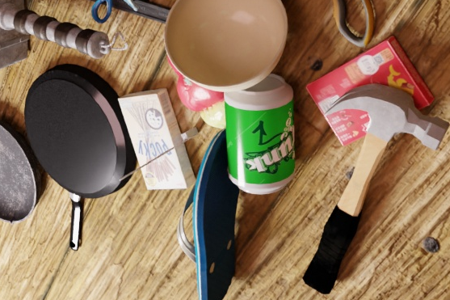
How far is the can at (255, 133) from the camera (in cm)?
95.1
